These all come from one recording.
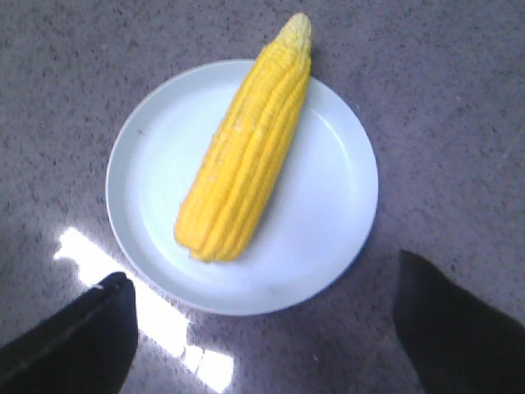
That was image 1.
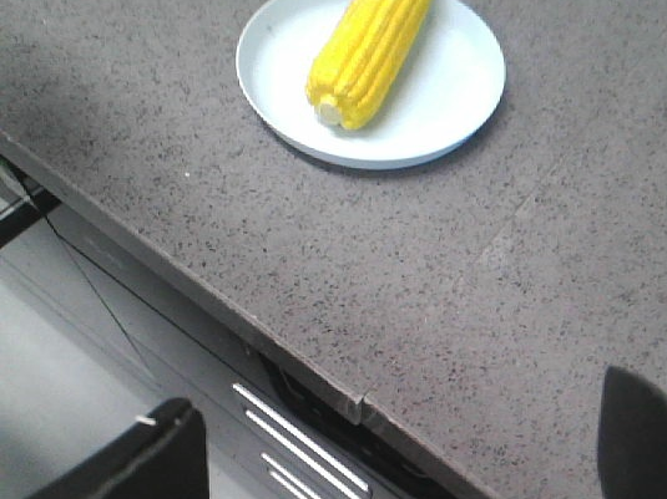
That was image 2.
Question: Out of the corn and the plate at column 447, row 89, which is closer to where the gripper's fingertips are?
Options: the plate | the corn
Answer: the corn

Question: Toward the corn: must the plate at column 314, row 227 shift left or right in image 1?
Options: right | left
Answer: left

